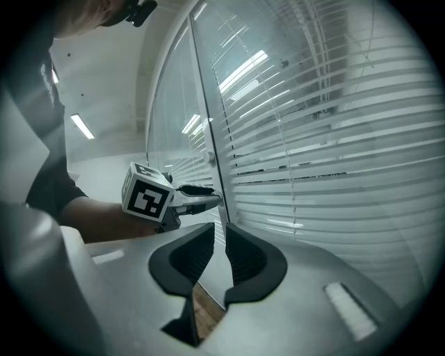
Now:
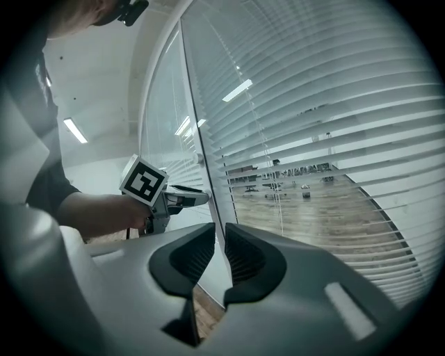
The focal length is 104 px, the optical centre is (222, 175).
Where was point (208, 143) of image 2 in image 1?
[220, 141]
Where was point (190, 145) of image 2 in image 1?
[198, 144]
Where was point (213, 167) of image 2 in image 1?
[225, 166]
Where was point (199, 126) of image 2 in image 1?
[210, 123]
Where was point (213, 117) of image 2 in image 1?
[222, 115]
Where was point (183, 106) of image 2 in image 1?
[193, 103]
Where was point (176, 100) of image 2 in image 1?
[185, 97]
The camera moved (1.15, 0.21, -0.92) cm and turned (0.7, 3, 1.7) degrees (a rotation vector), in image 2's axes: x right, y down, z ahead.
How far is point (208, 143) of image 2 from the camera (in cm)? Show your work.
In image 1: (220, 141)
Lens distortion: small
With the camera's turn undone = (220, 141) rotated by (-0.7, -3, -1.7) degrees = (214, 142)
Disparity in x = 214 - 208 = 6 px, too small to triangulate
Depth ≈ 25.2 cm
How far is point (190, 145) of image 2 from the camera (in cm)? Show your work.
In image 1: (198, 144)
Lens distortion: small
With the camera's turn undone = (198, 144) rotated by (-0.7, -3, -1.7) degrees = (191, 146)
Disparity in x = 191 - 190 = 1 px, too small to triangulate
Depth ≈ 33.5 cm
